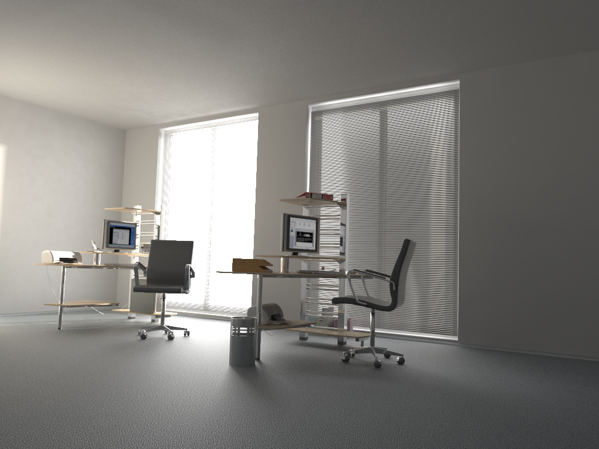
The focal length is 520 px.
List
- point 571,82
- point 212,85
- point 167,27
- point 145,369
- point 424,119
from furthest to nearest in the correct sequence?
point 212,85
point 424,119
point 571,82
point 167,27
point 145,369

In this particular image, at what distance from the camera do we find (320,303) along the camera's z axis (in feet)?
18.2

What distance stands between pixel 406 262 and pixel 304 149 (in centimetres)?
285

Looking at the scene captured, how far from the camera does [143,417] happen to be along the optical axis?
2670mm

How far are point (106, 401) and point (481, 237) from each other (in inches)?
160

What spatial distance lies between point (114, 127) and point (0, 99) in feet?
6.03

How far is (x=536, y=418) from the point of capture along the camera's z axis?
286cm

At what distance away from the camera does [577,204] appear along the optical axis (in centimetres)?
505

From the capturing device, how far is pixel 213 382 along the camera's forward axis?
3.50 m

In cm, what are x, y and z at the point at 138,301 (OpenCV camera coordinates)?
(-208, 100, 669)

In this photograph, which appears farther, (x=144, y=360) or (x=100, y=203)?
(x=100, y=203)

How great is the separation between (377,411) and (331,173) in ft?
13.5

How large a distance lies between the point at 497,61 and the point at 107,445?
16.6 feet

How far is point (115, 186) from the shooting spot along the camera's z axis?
8.60m

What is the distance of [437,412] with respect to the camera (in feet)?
9.60

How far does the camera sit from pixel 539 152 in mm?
5282

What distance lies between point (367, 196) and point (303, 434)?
4176 mm

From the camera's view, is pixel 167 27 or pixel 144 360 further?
pixel 167 27

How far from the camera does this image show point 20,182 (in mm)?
7246

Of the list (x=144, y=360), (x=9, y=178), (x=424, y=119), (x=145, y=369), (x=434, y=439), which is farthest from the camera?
(x=9, y=178)

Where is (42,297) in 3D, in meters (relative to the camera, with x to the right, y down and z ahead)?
(-3.71, 1.06, 7.50)

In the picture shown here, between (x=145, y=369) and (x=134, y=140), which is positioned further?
(x=134, y=140)

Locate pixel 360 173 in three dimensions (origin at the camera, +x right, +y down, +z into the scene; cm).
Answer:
(75, -63, 643)
